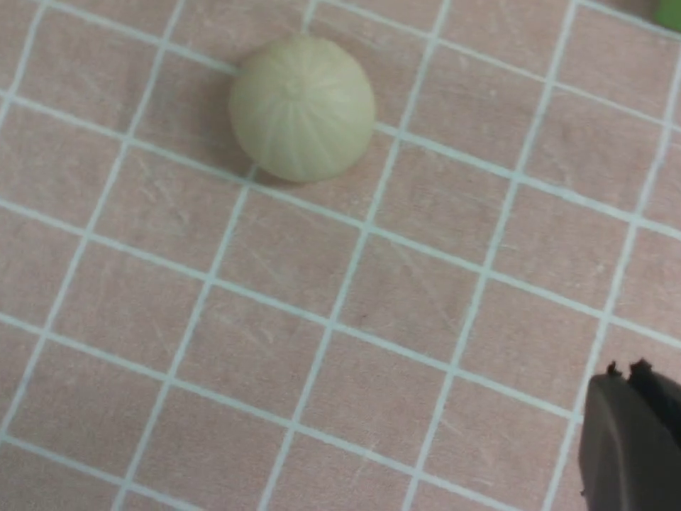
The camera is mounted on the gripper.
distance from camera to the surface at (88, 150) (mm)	256
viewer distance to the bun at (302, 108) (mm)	218
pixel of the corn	No corn visible.
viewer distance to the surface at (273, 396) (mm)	243
